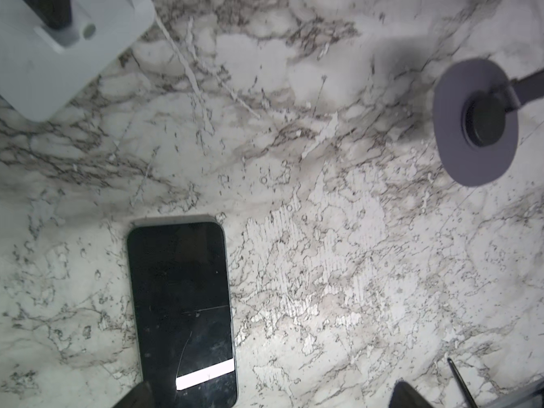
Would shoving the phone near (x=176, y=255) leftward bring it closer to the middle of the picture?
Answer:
no
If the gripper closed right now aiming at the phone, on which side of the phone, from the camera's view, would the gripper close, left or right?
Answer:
right
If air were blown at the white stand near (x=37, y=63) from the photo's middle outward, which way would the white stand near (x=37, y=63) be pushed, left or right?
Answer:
left
